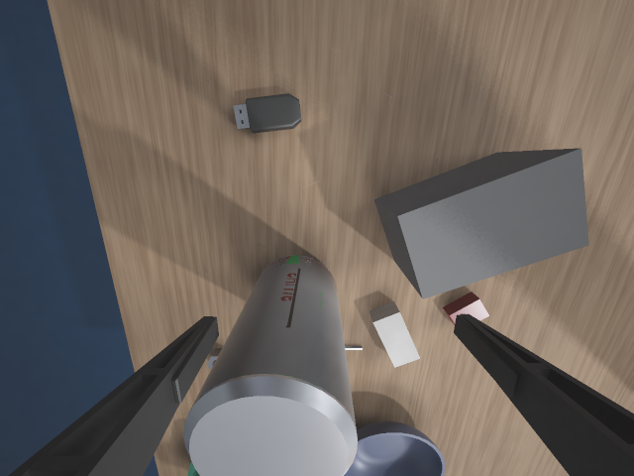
What's the camera depth reading for the plug at (x=268, y=113)? Use meters. 0.159 metres
i need the depth for the can at (x=278, y=383)
Use meters. 0.084 metres
Quick one: the block at (x=394, y=334) or the bowl at (x=395, y=452), which is farther out from the camera? the bowl
At what distance from the camera does the spot at (x=68, y=359) appear? Use meters. 1.217 metres
Order the spot at (x=73, y=316) and the spot at (x=521, y=434) by distance to the camera: which is closest? the spot at (x=521, y=434)
